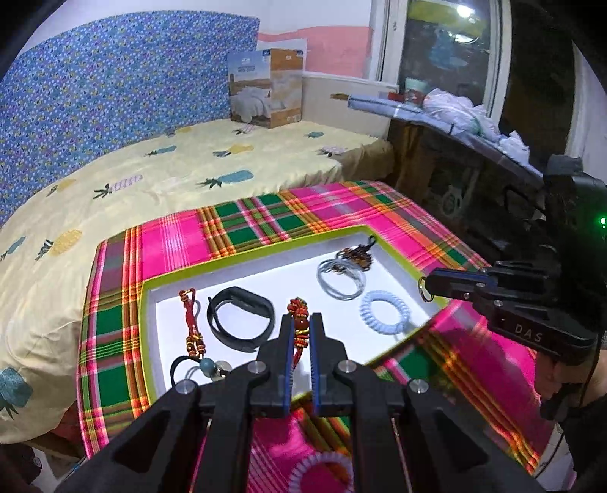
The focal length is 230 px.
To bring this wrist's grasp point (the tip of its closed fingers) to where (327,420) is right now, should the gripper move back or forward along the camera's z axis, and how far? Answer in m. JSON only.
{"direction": "forward", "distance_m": 0.021}

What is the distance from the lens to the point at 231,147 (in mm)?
881

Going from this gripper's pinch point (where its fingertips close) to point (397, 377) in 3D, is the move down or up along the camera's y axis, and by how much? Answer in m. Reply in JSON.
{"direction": "down", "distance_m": 0.072}

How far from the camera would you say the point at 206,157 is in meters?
0.779

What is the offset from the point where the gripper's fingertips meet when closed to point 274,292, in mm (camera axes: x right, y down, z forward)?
(-28, -1, 113)

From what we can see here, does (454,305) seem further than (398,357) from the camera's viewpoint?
Yes

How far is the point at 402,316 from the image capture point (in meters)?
0.229

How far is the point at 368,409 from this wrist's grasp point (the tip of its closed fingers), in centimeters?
7.8

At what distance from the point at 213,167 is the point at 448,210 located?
1.271 meters

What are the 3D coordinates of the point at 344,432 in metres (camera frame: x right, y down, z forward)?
(0.034, 0.134, 0.144)

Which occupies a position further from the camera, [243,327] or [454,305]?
[454,305]

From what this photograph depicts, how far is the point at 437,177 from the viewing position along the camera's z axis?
1136 millimetres

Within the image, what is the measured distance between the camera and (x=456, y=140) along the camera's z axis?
43.8 centimetres

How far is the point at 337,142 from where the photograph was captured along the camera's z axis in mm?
1033

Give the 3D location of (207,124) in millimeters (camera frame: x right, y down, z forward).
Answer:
(-577, -843, 1191)

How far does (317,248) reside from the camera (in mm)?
282

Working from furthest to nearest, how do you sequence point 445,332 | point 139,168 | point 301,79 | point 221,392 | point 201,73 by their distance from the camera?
point 301,79 → point 201,73 → point 139,168 → point 445,332 → point 221,392

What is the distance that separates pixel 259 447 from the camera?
129 millimetres

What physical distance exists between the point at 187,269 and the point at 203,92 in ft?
4.725

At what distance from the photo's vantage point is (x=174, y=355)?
0.176 m

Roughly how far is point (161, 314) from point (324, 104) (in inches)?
58.40

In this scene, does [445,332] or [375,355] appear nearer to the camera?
[375,355]

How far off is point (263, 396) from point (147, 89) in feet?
4.743

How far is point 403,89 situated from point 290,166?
0.928m

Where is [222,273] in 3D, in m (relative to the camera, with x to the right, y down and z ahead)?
(-0.082, 0.014, 0.238)

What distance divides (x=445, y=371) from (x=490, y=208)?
754 millimetres

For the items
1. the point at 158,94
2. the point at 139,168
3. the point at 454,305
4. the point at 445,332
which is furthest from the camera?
the point at 158,94
